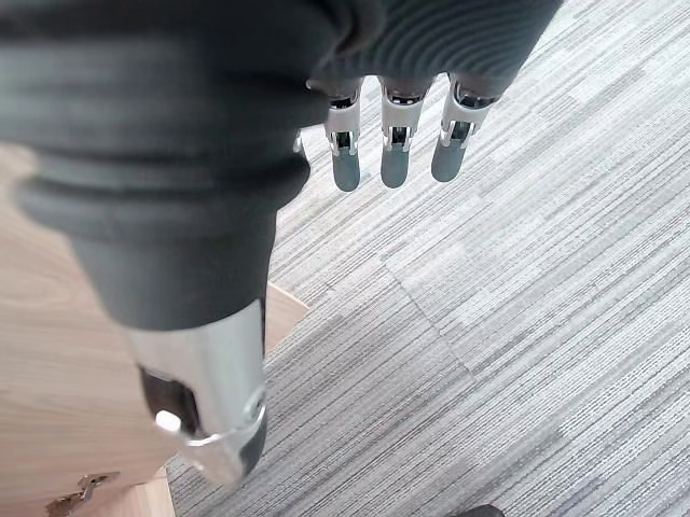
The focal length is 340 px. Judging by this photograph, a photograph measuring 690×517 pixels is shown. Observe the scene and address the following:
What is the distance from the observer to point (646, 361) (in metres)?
0.434

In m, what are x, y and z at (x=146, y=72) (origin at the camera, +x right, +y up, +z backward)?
(-0.021, 0.024, -0.040)

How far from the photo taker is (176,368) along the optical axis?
64 millimetres

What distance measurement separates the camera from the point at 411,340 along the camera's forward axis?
1.753 ft

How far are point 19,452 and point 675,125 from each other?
37.15 inches

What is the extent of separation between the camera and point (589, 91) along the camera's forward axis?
595mm

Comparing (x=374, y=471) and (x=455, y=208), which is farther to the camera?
(x=455, y=208)

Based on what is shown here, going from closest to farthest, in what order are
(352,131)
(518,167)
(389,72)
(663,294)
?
(389,72) → (352,131) → (663,294) → (518,167)

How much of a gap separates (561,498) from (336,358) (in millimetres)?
335

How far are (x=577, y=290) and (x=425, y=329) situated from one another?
0.721 ft

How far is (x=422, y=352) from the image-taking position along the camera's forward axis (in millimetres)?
523

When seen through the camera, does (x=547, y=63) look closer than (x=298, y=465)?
No

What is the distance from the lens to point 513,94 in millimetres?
646

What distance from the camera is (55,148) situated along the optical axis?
0.045 meters

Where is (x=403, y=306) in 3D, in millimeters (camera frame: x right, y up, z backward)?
(124, -52, -560)

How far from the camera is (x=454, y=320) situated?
0.527 m

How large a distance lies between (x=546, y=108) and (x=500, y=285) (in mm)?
350

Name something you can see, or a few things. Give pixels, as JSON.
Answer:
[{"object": "grey carpet", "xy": [540, 322]}]
